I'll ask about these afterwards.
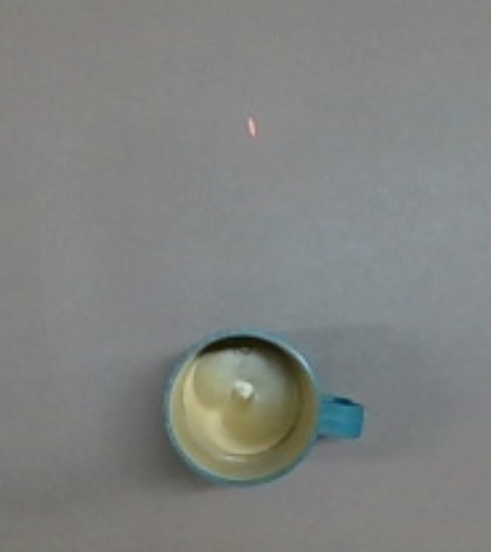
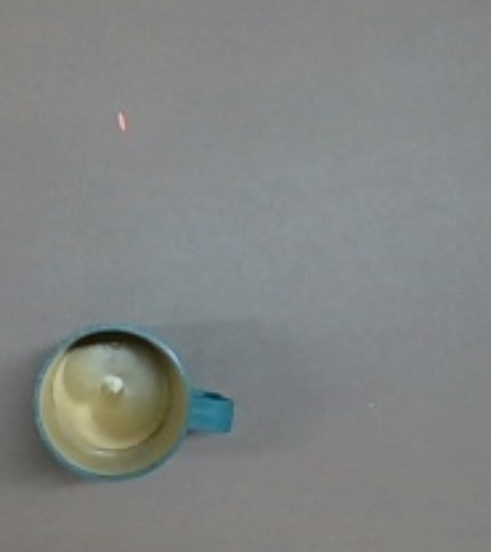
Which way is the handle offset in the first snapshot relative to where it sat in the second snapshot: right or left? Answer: right
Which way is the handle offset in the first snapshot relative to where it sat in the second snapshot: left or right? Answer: right
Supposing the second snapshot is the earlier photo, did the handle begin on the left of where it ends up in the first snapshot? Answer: yes
